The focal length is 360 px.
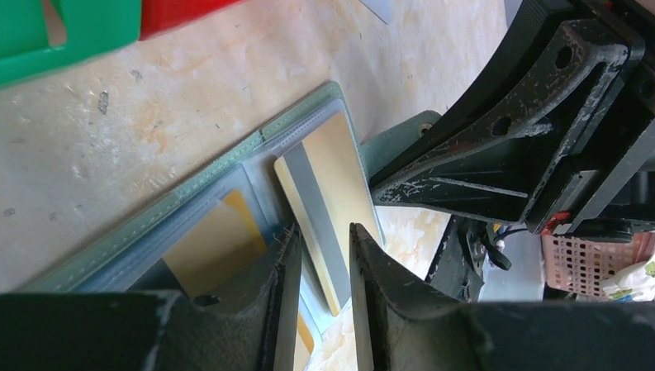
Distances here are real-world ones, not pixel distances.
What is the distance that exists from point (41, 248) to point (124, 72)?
0.169ft

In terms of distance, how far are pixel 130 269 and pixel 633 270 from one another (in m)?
0.84

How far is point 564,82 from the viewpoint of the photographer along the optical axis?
4.88 inches

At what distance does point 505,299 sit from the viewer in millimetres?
496

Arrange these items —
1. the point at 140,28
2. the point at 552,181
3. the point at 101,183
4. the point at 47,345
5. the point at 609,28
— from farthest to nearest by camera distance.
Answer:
the point at 552,181, the point at 609,28, the point at 101,183, the point at 140,28, the point at 47,345

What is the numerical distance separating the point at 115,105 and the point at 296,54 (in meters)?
0.08

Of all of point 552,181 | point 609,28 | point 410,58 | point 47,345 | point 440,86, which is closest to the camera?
point 47,345

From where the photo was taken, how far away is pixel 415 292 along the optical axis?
3.06 inches

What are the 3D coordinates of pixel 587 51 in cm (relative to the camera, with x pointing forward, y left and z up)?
(11.5, -8.4, 4.3)

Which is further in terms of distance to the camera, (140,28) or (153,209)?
(153,209)

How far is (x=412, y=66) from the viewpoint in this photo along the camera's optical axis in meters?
0.25

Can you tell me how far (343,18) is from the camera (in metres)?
0.18

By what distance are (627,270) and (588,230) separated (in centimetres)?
48.3

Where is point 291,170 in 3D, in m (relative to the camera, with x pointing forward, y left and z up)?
(0.145, 0.015, 0.006)

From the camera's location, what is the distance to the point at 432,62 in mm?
284

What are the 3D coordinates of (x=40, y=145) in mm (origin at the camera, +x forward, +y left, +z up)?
(86, 70, 10)

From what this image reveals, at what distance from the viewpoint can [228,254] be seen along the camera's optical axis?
12.6cm

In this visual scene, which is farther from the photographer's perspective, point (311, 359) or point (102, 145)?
point (311, 359)

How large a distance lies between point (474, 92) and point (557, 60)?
0.04 m

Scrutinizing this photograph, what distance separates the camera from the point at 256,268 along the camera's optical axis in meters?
0.10

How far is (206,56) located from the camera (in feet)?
0.40

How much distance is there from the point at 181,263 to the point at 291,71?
92 millimetres

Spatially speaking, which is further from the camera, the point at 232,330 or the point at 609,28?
the point at 609,28
